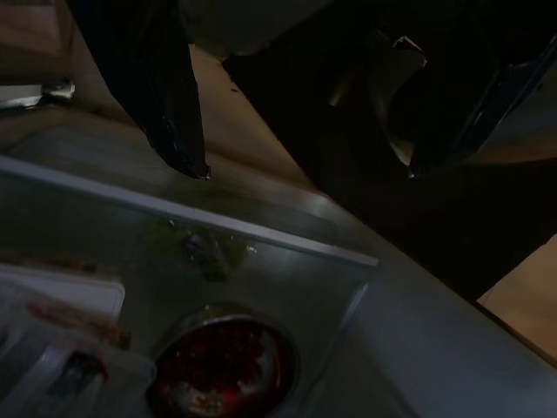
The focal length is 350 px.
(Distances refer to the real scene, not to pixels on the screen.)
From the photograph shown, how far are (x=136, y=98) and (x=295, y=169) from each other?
657mm

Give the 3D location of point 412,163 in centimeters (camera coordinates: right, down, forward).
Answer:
(4.6, -1.8, 11.6)

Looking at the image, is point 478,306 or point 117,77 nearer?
point 117,77

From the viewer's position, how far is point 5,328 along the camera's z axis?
0.835 feet

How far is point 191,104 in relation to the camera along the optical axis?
0.10 meters

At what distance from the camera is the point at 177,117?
8.7cm

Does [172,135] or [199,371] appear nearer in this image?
[172,135]

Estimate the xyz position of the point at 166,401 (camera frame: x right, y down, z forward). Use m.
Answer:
(-0.123, 0.206, 0.375)

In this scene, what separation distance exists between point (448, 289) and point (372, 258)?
12.8 centimetres

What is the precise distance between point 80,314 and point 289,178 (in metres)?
0.51

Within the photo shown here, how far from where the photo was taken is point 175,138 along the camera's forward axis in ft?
0.29

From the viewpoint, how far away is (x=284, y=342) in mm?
398

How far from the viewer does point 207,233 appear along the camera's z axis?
0.41 meters

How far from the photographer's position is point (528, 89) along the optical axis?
7.5cm

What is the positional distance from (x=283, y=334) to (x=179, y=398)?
137 mm

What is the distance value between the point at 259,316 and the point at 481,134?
34.7 cm

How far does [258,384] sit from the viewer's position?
421 millimetres

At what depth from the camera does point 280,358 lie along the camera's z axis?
1.338 ft

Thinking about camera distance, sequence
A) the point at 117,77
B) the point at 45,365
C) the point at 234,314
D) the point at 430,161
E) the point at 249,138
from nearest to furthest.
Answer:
the point at 117,77 < the point at 430,161 < the point at 45,365 < the point at 234,314 < the point at 249,138

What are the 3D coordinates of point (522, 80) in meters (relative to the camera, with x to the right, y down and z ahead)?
(0.052, -0.029, 0.073)

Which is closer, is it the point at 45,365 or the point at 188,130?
the point at 188,130

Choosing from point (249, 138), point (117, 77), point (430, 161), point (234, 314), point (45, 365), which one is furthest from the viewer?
point (249, 138)

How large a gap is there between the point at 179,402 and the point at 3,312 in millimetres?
211
